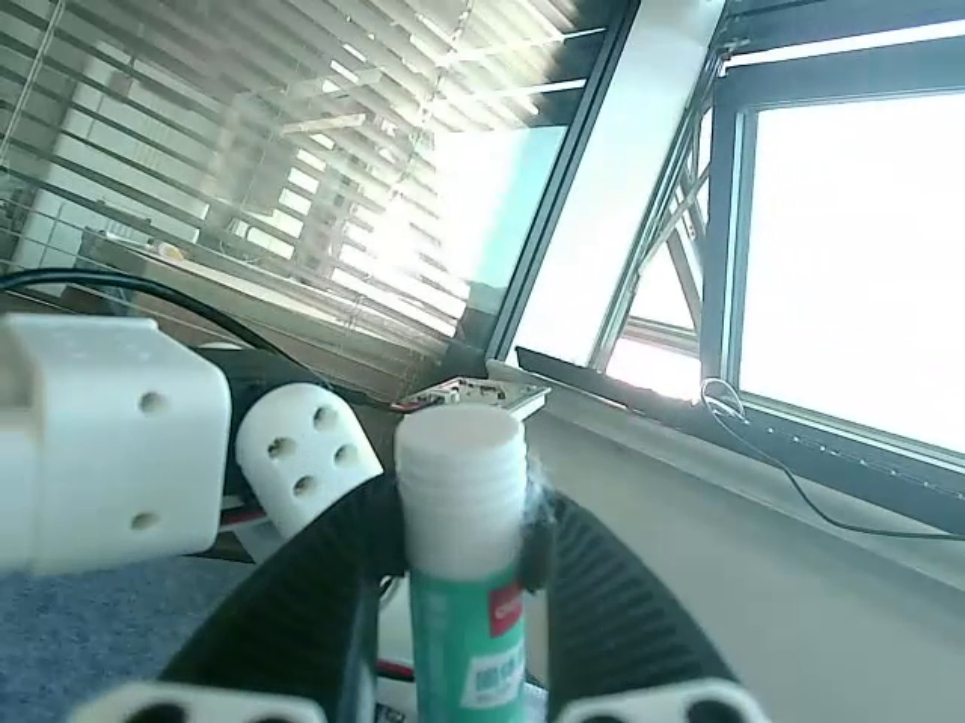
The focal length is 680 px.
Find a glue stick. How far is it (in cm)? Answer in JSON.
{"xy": [457, 654], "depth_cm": 11.4}
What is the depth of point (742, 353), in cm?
97.7
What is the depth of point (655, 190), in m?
0.883
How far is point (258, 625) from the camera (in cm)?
8.6
